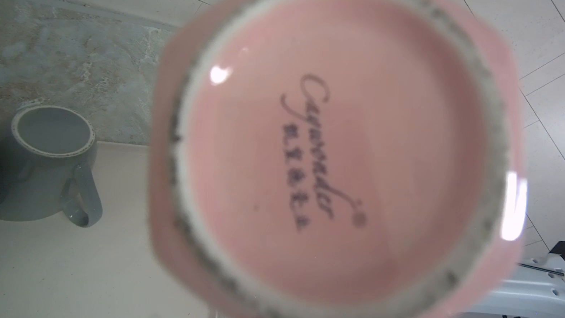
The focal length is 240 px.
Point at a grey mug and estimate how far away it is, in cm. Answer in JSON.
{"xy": [40, 148], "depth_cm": 20.5}
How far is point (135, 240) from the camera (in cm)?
31.0
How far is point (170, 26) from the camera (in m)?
0.596
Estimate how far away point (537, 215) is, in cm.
59.4
